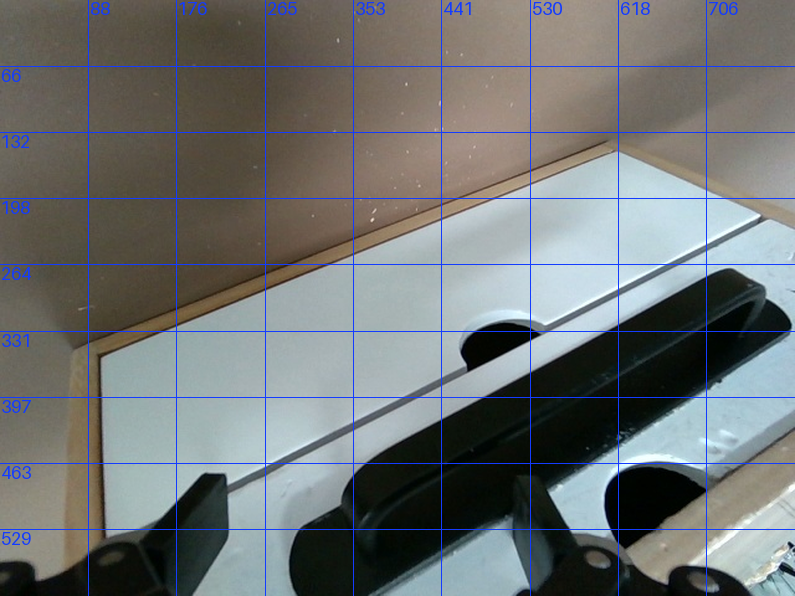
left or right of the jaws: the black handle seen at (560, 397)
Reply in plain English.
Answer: The answer is right.
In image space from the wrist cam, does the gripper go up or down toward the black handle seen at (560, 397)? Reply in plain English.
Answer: Looks like up.
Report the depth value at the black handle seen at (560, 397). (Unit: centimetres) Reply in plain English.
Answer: Roughly 16.5 centimetres.
